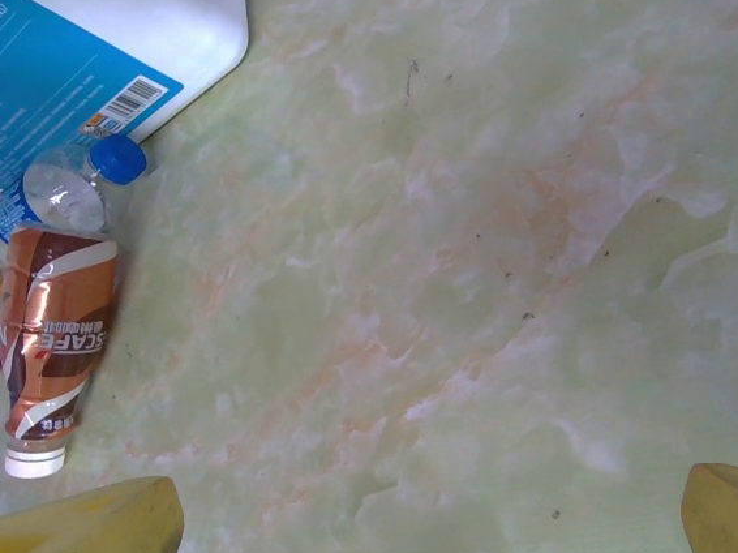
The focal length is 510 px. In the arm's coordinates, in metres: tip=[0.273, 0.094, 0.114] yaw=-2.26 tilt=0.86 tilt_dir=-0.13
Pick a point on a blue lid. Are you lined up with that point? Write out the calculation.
Blue lid: pixel (118, 155)
Where the gripper would land if lowered vertically: (585, 464)
Error right in the picture ≈ -0.273 m
Error up in the picture ≈ 0.194 m
Picture right, in the arm's axes = (cos(yaw), sin(yaw)) = (cos(-2.26), sin(-2.26)) = (-0.636, -0.772)
Picture up, in the arm's axes = (-sin(yaw), cos(yaw)) = (0.772, -0.636)
Move = error right · picture right + error up · picture up = -0.273 · (-0.636, -0.772) + 0.194 · (0.772, -0.636) = (0.323, 0.087) m
Target = tip + move = (0.273, 0.094) + (0.323, 0.087) = (0.596, 0.181) m
Distance to move = √(0.323² + 0.087²) = 0.335 m
Lined up (within 0.02 m)? 0.335 ≥ 0.02, so no
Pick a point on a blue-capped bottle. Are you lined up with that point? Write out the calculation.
Blue-capped bottle: pixel (73, 185)
Where the gripper would land if lowered vertically: (585, 464)
Error right in the picture ≈ -0.314 m
Error up in the picture ≈ 0.182 m
Picture right, in the arm's axes = (cos(yaw), sin(yaw)) = (cos(-2.26), sin(-2.26)) = (-0.636, -0.772)
Picture up, in the arm's axes = (-sin(yaw), cos(yaw)) = (0.772, -0.636)
Move = error right · picture right + error up · picture up = -0.314 · (-0.636, -0.772) + 0.182 · (0.772, -0.636) = (0.340, 0.127) m
Target = tip + move = (0.273, 0.094) + (0.340, 0.127) = (0.613, 0.221) m
Distance to move = √(0.340² + 0.127²) = 0.363 m
Lined up (within 0.02 m)? 0.363 ≥ 0.02, so no
